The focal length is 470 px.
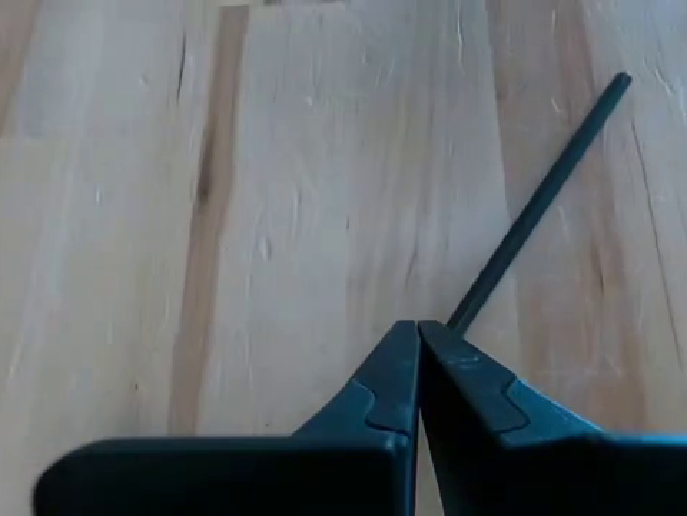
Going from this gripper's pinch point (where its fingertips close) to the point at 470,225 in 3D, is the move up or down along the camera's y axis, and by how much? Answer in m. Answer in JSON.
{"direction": "up", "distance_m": 0.027}

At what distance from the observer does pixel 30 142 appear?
0.135 m

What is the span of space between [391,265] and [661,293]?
0.065 metres

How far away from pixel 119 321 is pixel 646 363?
126 millimetres

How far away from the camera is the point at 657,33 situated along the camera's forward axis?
124 millimetres

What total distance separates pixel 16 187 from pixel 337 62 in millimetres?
93

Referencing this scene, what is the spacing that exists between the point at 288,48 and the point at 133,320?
85 millimetres

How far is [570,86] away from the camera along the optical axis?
123mm

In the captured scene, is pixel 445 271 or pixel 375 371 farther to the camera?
pixel 445 271

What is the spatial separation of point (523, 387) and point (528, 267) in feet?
0.158

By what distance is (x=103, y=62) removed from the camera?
0.460 ft

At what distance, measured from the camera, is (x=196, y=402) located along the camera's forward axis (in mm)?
110

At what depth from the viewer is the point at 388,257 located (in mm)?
115

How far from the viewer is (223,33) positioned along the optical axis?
0.455 ft

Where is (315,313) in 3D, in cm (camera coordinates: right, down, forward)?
(-0.6, 1.3, 11.3)

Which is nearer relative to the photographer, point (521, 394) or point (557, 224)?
point (521, 394)

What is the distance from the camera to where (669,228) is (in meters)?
0.109

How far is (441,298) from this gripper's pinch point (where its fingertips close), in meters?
0.011

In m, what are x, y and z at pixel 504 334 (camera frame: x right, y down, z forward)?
(0.038, 0.018, 0.107)

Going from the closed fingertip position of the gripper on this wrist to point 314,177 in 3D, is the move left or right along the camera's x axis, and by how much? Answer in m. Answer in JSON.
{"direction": "left", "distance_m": 0.026}

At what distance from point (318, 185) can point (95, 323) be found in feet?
0.213

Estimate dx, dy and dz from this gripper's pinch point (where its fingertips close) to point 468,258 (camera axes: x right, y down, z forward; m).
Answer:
(0.012, -0.019, 0.005)

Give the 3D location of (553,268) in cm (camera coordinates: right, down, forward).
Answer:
(5.1, 0.3, 11.0)

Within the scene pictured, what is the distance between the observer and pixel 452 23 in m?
0.132

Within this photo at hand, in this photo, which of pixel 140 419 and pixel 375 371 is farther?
pixel 140 419
